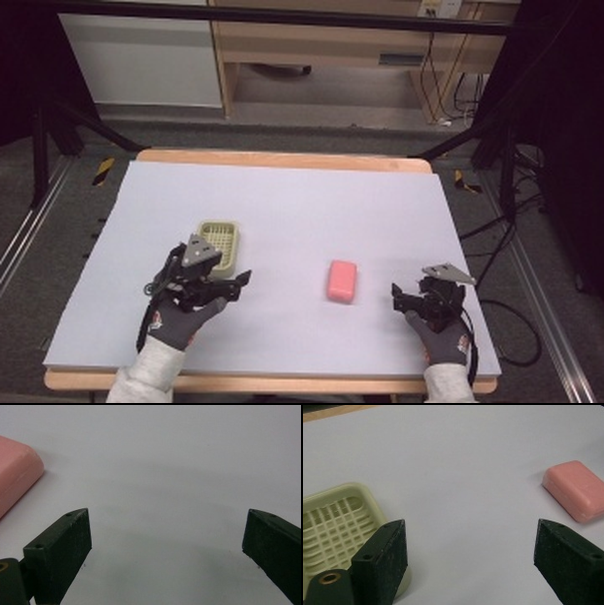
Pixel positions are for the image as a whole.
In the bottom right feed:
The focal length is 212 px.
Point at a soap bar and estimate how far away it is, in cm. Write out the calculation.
Position in the image: (582, 489)
Endpoints: (554, 465), (603, 514)
Apparent size = sqrt((603 - 554)^2 + (514 - 465)^2) = 69 px
Actual size ≈ 7.8 cm
Distance = focal length * actual size / apparent size = 212 * 7.8 / 69 = 24.0 cm
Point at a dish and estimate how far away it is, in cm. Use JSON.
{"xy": [316, 531], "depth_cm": 19.8}
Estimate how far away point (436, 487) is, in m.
0.264
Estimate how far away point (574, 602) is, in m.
0.075
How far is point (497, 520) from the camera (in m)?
0.240
